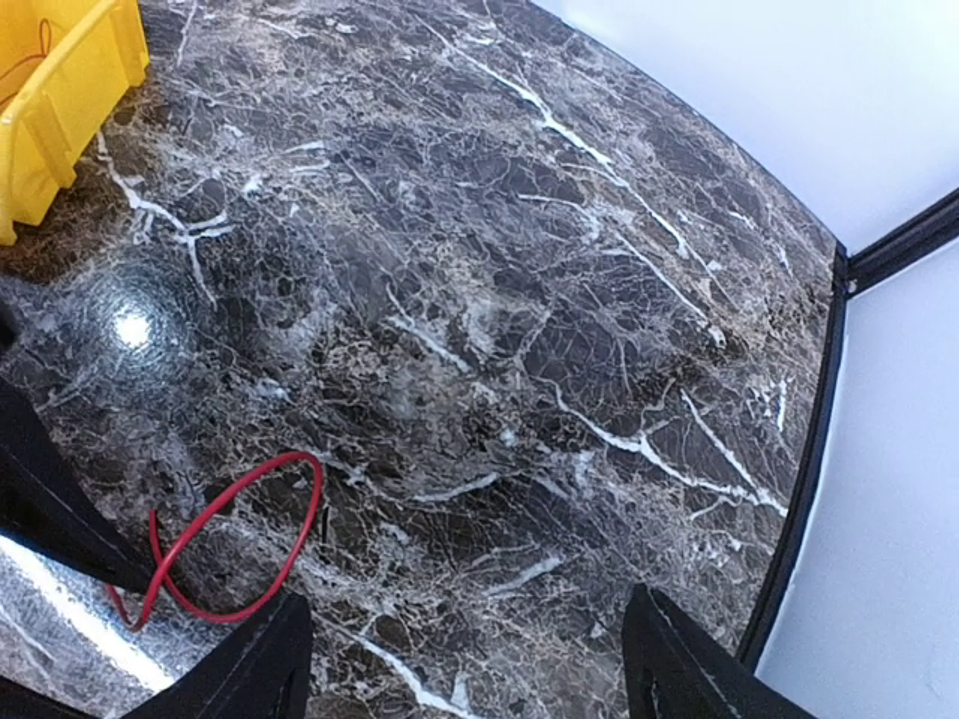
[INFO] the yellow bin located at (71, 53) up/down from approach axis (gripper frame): 15.5 cm up.
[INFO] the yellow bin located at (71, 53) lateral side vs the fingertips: Left.
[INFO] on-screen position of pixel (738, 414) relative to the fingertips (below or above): Above.
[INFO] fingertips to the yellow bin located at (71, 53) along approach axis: 16.7 cm.
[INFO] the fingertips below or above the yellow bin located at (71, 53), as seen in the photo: Below.
